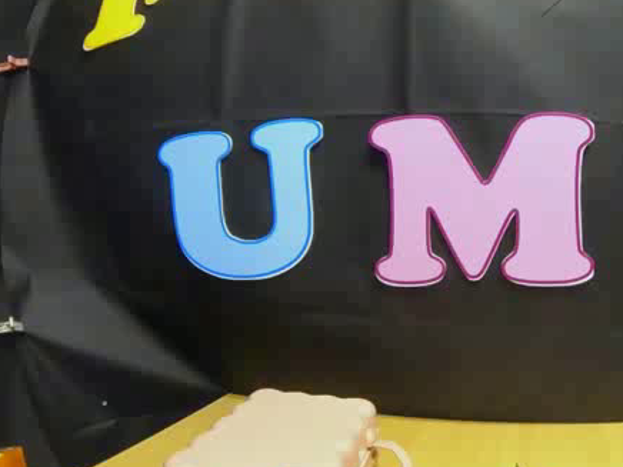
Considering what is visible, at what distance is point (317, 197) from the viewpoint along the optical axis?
76.4cm

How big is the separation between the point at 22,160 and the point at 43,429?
658 millimetres

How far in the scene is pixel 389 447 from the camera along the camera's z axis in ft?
1.91

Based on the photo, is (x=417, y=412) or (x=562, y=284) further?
(x=417, y=412)

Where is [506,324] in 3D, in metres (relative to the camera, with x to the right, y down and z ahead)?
(0.315, 0.167, 0.688)

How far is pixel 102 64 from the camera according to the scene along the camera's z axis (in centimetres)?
85.8

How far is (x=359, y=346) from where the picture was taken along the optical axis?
80.0cm

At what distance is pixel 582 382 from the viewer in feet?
2.15

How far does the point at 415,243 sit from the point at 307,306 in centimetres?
23.2

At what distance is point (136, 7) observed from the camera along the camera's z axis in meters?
0.82

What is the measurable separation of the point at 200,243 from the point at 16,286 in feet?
1.46

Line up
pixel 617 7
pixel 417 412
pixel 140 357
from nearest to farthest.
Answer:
pixel 617 7 < pixel 417 412 < pixel 140 357

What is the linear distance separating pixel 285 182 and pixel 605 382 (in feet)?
2.23

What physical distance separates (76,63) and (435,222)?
2.812 ft

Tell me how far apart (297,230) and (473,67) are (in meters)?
0.42

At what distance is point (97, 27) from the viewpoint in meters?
0.83

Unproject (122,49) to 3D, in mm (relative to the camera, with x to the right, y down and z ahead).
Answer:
(-420, -446, 853)

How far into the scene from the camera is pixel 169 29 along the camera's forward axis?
824 millimetres

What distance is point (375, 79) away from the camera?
72.0cm

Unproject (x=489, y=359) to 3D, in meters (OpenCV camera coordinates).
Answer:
(0.298, 0.241, 0.713)

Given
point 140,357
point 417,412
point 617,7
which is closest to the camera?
point 617,7

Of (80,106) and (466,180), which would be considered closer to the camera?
(466,180)

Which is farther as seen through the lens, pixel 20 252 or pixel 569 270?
pixel 20 252
